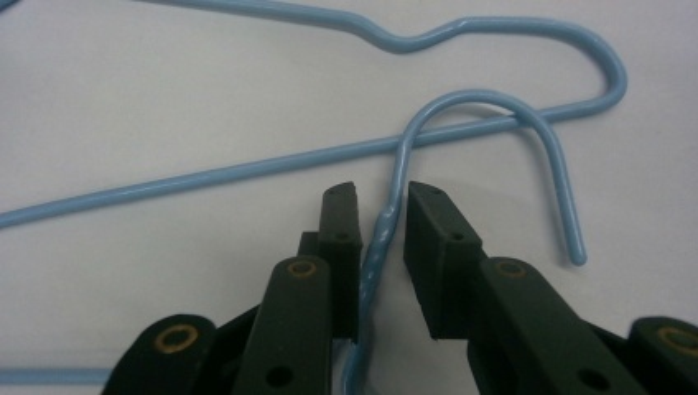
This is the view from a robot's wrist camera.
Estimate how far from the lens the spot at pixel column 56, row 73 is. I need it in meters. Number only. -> 0.133
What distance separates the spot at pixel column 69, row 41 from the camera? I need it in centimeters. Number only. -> 13.5
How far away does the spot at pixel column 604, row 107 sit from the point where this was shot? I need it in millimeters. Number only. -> 111
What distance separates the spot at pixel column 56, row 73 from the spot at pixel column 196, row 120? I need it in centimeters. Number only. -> 6.1
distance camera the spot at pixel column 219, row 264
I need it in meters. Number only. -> 0.114
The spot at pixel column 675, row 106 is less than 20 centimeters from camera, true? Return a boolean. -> true
